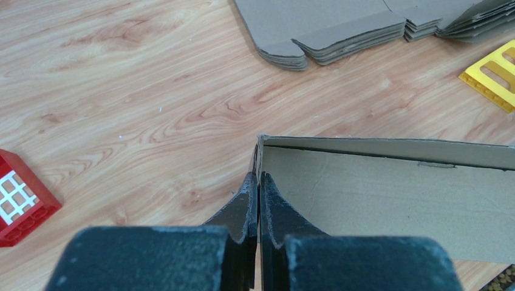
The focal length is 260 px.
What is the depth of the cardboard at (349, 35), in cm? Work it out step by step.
True size ≈ 38.0 cm
Endpoints: (251, 35), (489, 35)
Size in pixels = 489 - 251 = 238 px
Distance = focal length · true size / size in pixels = 260 · 38.0 / 238 = 41.5 cm
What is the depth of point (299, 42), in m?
0.398
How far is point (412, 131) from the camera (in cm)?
38.8
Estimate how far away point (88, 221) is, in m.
0.316
